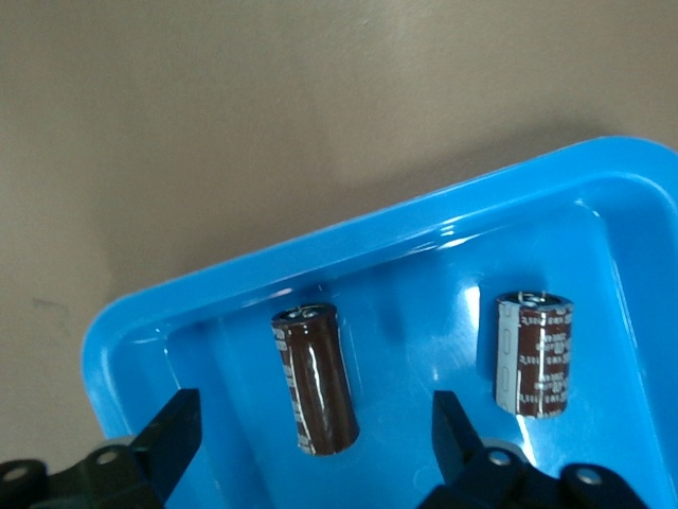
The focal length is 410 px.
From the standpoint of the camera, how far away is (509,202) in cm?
15.0

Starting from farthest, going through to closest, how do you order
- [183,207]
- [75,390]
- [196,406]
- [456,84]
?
[75,390] → [183,207] → [456,84] → [196,406]

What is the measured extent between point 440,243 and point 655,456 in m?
0.14

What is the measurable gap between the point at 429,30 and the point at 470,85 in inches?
1.16

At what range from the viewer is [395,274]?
0.619 ft

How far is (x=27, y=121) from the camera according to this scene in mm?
199

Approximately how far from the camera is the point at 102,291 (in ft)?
0.69

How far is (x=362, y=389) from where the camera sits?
0.20 meters

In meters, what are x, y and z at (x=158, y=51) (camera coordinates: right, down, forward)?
(-0.085, -0.096, 0.188)

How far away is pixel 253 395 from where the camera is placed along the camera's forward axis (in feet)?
0.68

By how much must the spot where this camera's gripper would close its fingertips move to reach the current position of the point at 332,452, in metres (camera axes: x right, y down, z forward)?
(0.006, 0.020, 0.011)

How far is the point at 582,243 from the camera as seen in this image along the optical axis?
0.584 feet

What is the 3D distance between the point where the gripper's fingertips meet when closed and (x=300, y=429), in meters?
0.02

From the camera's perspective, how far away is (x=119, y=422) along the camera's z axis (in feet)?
0.60

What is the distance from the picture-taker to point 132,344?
18.5 cm

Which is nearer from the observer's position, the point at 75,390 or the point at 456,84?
the point at 456,84

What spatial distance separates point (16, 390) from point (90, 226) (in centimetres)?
10.6

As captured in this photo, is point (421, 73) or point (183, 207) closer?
point (421, 73)

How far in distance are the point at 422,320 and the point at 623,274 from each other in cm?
8.9

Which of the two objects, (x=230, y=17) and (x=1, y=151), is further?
(x=1, y=151)

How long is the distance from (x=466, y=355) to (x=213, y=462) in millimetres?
140

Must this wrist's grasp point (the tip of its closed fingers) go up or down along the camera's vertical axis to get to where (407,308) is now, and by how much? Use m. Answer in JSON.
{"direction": "up", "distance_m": 0.039}

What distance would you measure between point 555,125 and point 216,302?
0.534 ft

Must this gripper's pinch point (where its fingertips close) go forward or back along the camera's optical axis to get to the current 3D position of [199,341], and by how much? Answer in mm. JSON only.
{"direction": "forward", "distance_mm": 40}

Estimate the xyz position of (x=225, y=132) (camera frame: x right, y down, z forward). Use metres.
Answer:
(-0.055, -0.059, 0.191)

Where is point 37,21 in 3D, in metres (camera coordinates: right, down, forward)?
(-0.142, -0.111, 0.191)

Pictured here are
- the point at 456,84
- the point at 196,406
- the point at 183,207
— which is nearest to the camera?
the point at 196,406
